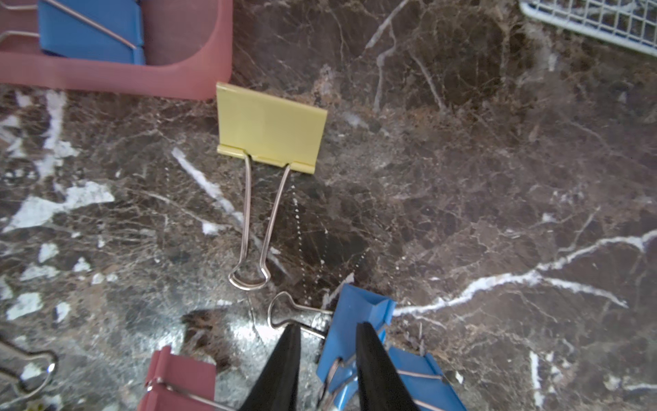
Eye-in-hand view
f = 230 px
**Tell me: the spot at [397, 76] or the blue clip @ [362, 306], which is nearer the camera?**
The blue clip @ [362, 306]

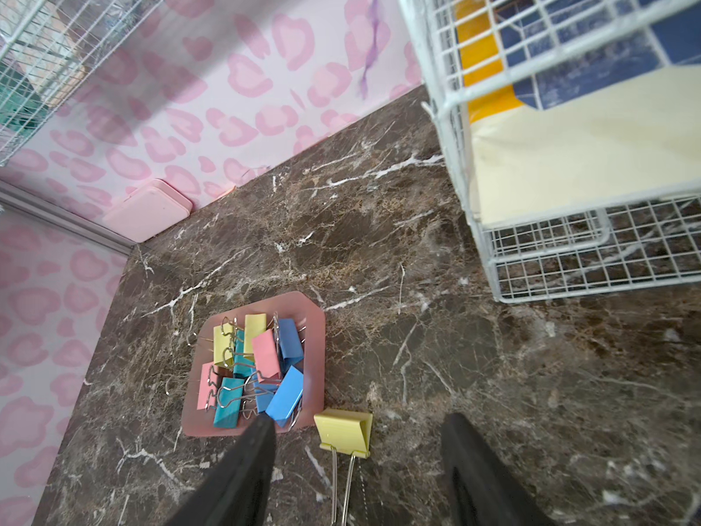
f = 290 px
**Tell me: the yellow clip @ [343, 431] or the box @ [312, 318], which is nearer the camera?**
The yellow clip

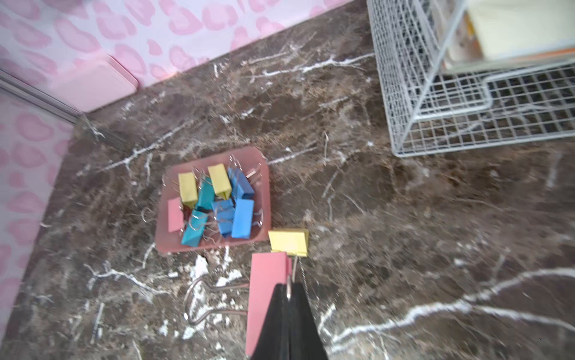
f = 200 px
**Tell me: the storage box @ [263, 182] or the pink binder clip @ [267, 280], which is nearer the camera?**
The pink binder clip

